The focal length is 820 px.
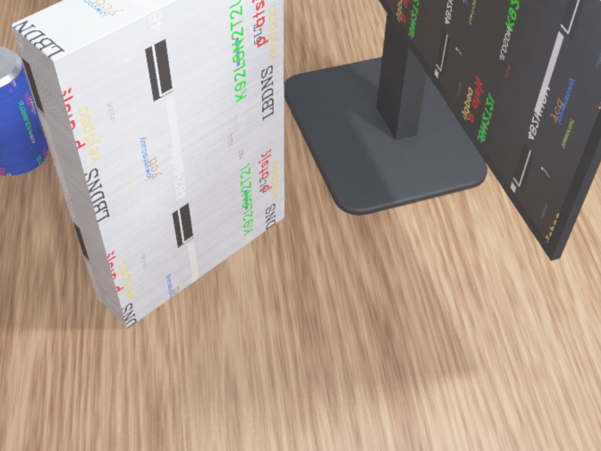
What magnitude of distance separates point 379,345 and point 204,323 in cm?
15.9

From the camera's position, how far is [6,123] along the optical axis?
79.6 centimetres

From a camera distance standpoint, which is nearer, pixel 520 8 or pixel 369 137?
pixel 520 8

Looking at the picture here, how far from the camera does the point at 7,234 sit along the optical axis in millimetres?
803

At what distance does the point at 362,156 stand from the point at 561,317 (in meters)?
0.26

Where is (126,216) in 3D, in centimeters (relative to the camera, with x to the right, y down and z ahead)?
(-13.5, -0.7, 64.2)

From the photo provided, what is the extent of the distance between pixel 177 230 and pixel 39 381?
173mm

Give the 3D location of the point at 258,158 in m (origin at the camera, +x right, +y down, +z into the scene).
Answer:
(-0.038, -0.059, 0.726)

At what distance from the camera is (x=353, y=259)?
0.79 metres

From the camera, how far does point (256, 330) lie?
736mm

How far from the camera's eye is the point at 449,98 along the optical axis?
702 mm

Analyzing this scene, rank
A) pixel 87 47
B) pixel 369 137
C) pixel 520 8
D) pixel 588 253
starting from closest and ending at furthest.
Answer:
pixel 87 47 < pixel 520 8 < pixel 588 253 < pixel 369 137

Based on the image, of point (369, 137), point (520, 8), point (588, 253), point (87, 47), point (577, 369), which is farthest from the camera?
point (369, 137)

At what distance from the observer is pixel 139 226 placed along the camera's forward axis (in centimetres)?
66.2

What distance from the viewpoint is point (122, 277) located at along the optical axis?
26.96 inches

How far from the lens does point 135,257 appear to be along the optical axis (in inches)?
26.83

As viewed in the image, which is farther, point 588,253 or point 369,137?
point 369,137

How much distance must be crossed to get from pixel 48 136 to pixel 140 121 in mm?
68

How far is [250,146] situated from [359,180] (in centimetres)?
17.1

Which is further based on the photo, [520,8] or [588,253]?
[588,253]

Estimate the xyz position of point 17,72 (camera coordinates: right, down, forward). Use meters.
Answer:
(-0.265, -0.144, 0.776)

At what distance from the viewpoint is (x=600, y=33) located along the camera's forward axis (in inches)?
18.83

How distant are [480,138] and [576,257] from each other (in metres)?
0.21
